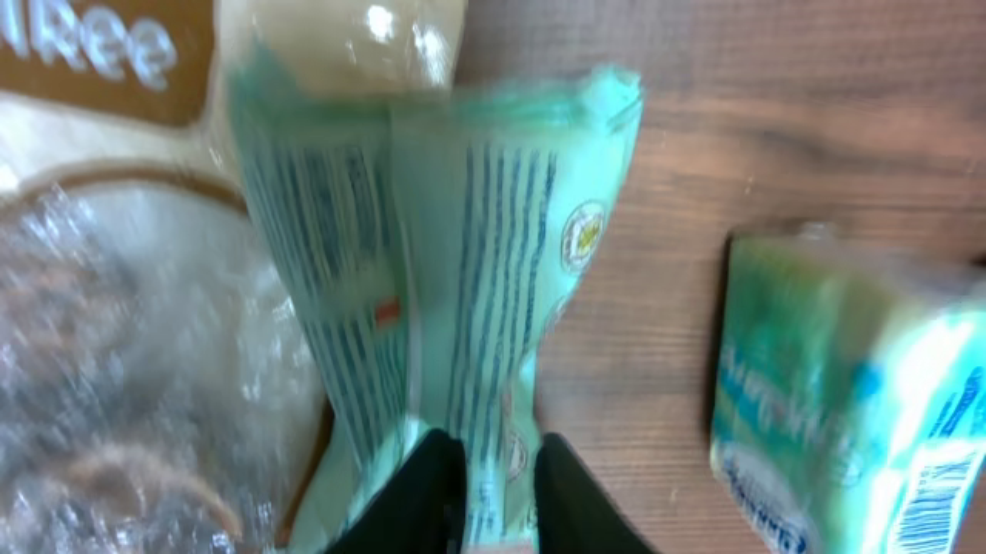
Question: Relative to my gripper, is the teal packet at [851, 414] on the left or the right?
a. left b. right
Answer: b

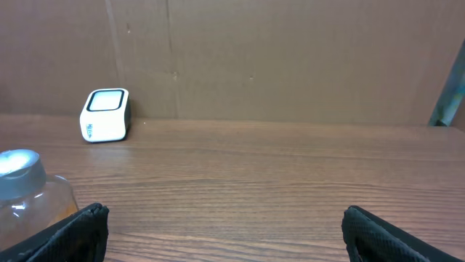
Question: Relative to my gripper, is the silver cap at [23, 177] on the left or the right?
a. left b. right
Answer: a

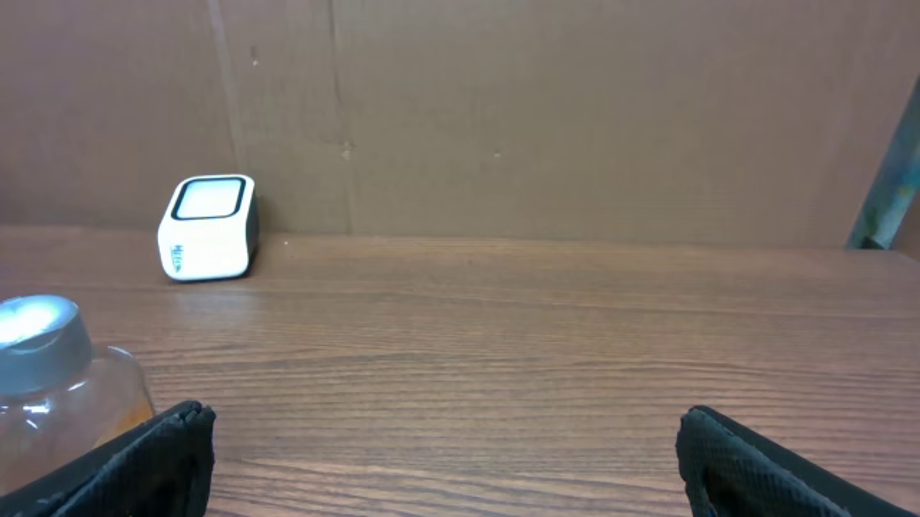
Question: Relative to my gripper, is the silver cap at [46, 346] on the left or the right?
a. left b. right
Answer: a

